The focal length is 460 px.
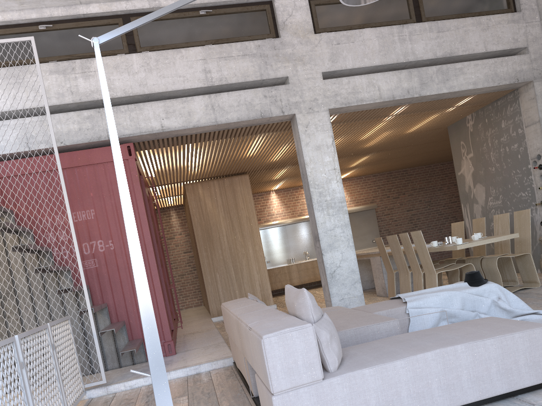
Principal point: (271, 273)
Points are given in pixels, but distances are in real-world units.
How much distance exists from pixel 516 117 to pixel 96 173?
23.3 feet

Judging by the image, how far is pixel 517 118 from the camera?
817cm

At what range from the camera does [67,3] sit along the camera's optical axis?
6.29 metres

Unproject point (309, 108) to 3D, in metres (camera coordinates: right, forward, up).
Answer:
(0.58, 6.97, 2.48)

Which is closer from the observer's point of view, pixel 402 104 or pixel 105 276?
pixel 105 276

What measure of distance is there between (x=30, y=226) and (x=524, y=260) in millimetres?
7251

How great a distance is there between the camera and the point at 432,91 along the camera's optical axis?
734 centimetres

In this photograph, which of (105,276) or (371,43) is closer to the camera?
(105,276)

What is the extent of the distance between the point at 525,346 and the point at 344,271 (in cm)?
406

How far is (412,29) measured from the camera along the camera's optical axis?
727 cm

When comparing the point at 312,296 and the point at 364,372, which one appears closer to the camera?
the point at 364,372

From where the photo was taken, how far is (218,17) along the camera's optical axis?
269 inches

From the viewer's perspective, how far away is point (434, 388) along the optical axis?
296 centimetres

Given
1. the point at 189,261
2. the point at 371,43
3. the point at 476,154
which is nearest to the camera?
the point at 371,43

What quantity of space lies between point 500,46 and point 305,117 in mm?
3557

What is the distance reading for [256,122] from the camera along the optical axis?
7.00m

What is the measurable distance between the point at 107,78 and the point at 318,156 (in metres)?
3.18

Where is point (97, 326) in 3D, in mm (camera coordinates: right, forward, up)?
(-2392, 6406, -748)

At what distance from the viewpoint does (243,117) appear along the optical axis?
22.3ft

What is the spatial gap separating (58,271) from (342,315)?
3.94 m

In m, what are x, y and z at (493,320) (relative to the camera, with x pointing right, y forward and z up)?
(1.69, 3.53, -0.36)

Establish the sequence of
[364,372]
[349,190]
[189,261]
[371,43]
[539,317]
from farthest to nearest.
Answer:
1. [349,190]
2. [189,261]
3. [371,43]
4. [539,317]
5. [364,372]

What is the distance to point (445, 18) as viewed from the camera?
7465mm
